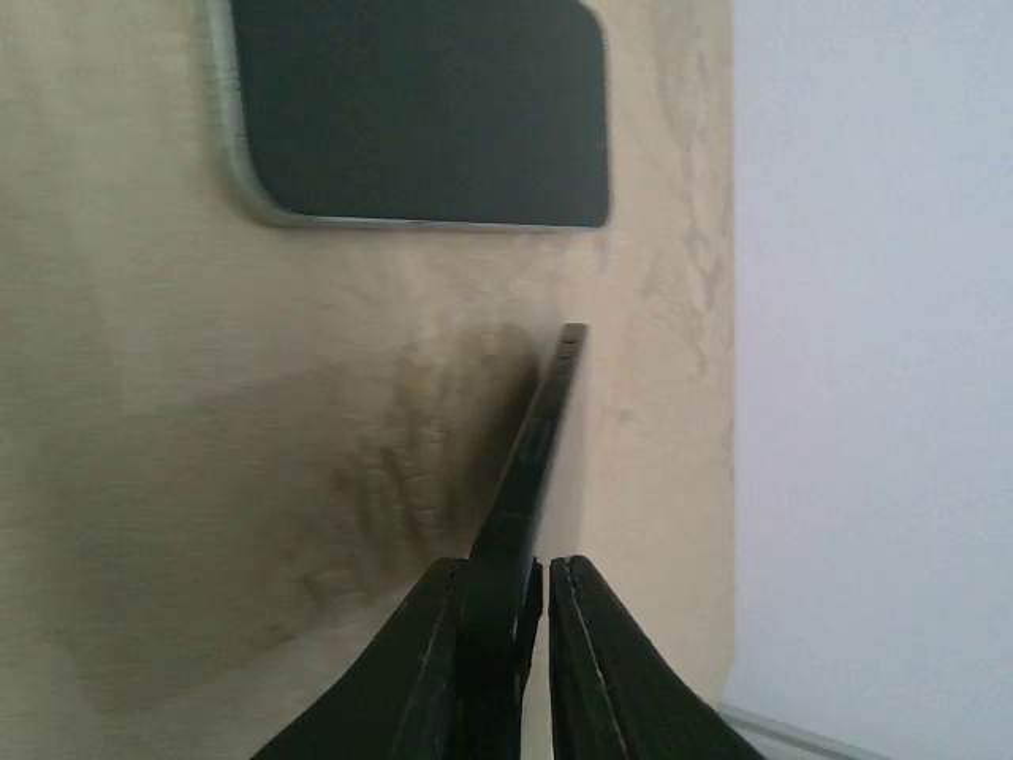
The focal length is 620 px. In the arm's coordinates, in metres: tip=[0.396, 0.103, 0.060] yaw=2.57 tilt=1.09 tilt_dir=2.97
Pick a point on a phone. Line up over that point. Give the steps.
Phone: pixel (546, 428)
Going straight down, the gripper lands at: (287, 532)
Offset right in the image ≈ 0.031 m
Offset up in the image ≈ 0.020 m
Image right, in the arm's axes = (cos(yaw), sin(yaw)) = (cos(2.57), sin(2.57)) = (-0.841, 0.541)
Image up, in the arm's axes = (-sin(yaw), cos(yaw)) = (-0.541, -0.841)
Move = offset right * image right + offset up * image up = 0.031 * (-0.841, 0.541) + 0.020 * (-0.541, -0.841) = (-0.037, 0.000) m
New position = tip + move = (0.396, 0.103) + (-0.037, 0.000) = (0.359, 0.103) m
Length of the move = sqrt((-0.037)^2 + 0.000^2) = 0.037 m
Already lined up (within 0.02 m)? 0.037 >= 0.02, so no
